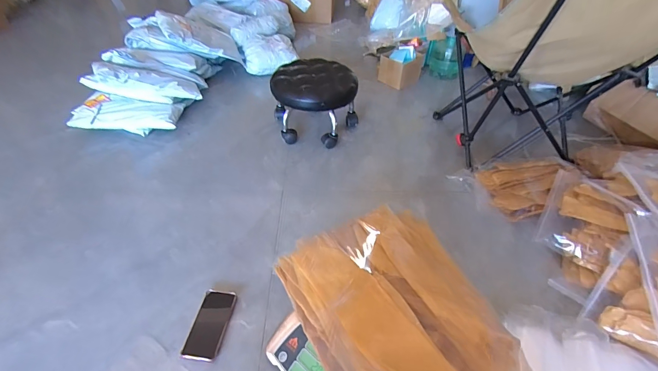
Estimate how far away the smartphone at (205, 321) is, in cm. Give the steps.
Opposite edges: (224, 291), (195, 360)
Real size parallel to the image plane ≈ 17.1 cm
Size in the image = sqrt((224 - 195)^2 + (360 - 291)^2) = 75 px
Focal length ≈ 340 px
Depth = focal length * real size / size in the image = 340 * 17.1 / 75 = 77.5 cm
